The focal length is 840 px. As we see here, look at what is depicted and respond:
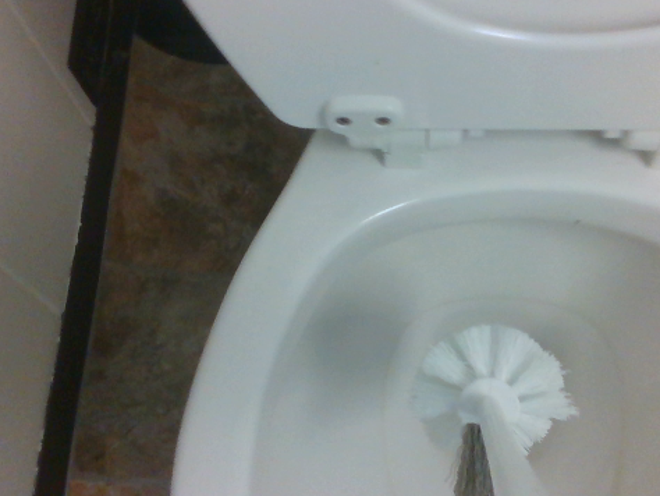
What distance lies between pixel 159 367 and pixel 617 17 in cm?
57.5

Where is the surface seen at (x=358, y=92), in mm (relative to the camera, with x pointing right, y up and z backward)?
(14, 74, -403)

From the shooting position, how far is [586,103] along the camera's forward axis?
401 mm

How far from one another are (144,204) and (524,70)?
55.4 cm

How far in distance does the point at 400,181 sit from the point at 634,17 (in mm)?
149

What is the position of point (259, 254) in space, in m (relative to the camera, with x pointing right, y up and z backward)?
(-0.037, -0.003, -0.446)

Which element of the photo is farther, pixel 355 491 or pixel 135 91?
pixel 135 91

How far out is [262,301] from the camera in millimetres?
440

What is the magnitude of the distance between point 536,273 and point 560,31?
224 millimetres

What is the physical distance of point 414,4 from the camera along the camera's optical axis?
0.349 meters

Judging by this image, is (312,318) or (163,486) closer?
(312,318)

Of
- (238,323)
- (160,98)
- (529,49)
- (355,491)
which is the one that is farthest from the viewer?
(160,98)

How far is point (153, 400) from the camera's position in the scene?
802mm

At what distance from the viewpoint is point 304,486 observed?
0.491 m

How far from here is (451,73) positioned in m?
0.387

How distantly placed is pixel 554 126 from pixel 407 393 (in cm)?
23.3

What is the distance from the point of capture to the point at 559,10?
35.7 cm

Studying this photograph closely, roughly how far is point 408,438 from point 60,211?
415 millimetres

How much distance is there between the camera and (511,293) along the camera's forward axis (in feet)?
1.911

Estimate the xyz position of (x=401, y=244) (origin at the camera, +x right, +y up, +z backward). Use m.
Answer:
(0.042, 0.002, -0.497)

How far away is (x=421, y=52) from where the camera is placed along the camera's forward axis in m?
0.375

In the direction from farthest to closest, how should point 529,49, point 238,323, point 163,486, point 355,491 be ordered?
point 163,486, point 355,491, point 238,323, point 529,49

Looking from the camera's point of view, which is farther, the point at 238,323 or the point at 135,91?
the point at 135,91
